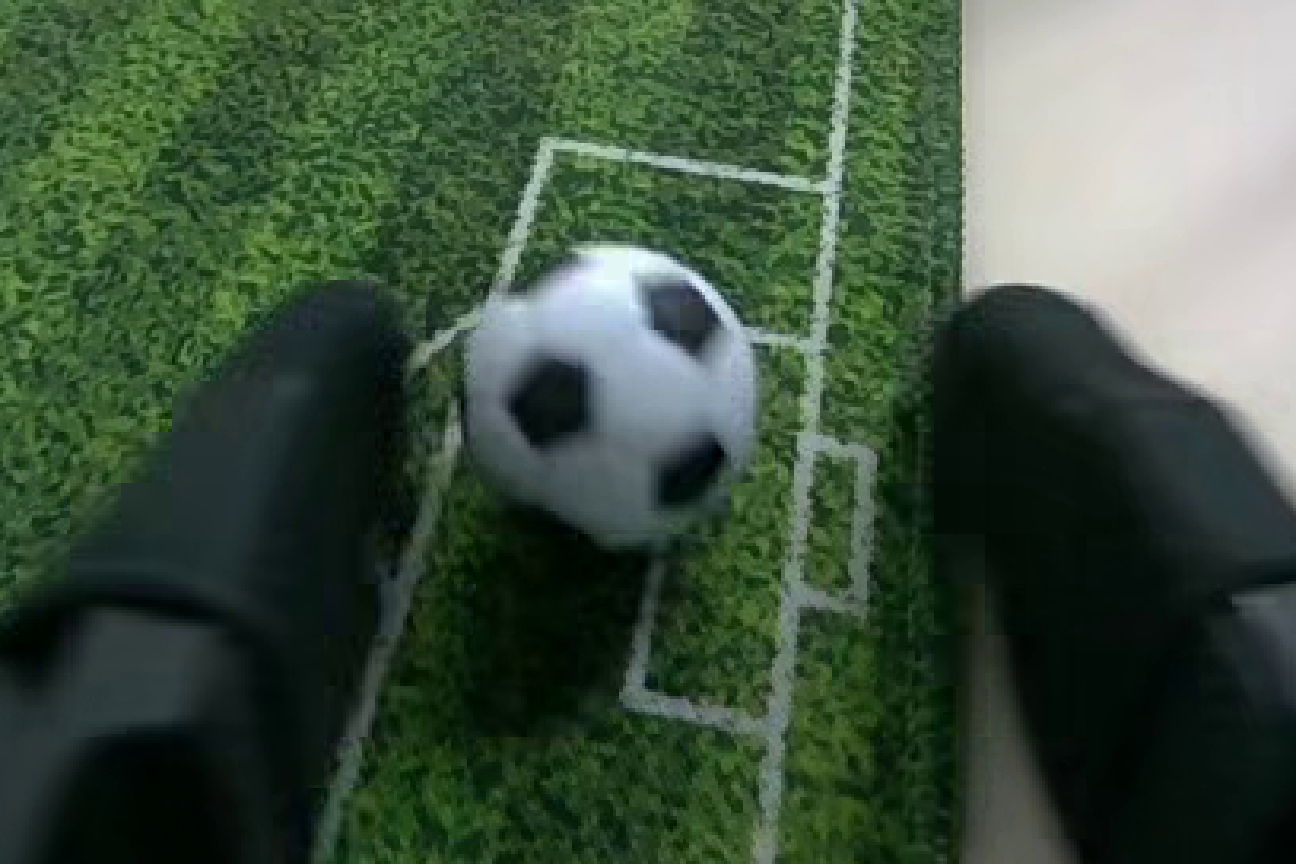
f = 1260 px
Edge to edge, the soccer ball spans 2 centimeters.
